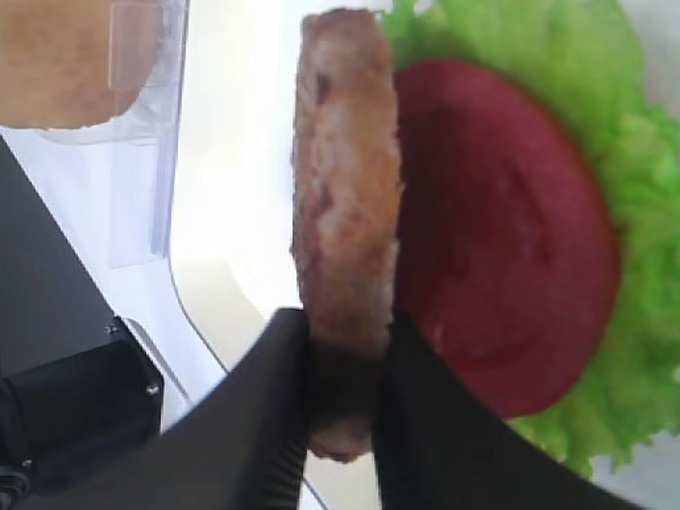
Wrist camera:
Depth to the surface at (457, 162), please. No need to be exact. 0.14 m, roughly.
I'm checking: the surface at (32, 415) further than 1 m from the camera? Answer yes or no. no
Check the photo: how much farther is the surface at (402, 94) than the surface at (203, 423)? No need to be exact. About 0.07 m further away.
Please report the distance between the lens and the surface at (33, 419). No need to be exact. Estimated at 0.44 m.
need distance the surface at (203, 423) to the surface at (457, 162)
No need to be exact. Straight line: 0.08 m.
Depth reading at the surface at (515, 306)? No need to be exact. 0.13 m, roughly.
Depth of the surface at (497, 293) from the viewer? No need to be exact. Looks like 0.14 m.
